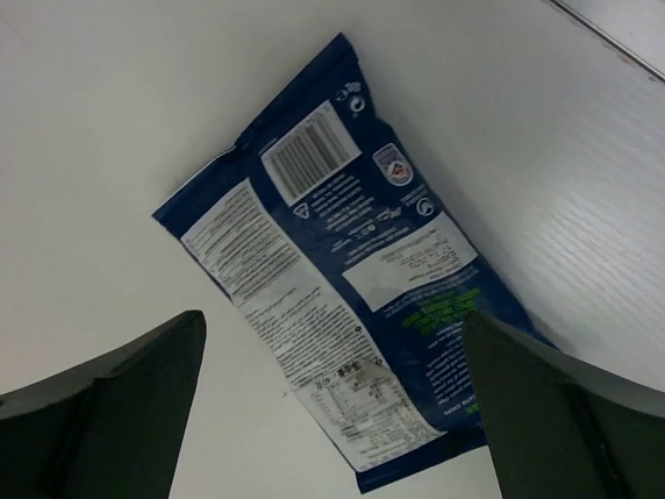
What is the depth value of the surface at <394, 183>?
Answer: Approx. 19.6 cm.
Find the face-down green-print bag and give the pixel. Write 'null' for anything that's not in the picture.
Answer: <344, 269>
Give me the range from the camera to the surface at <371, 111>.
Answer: Approx. 19.7 cm.
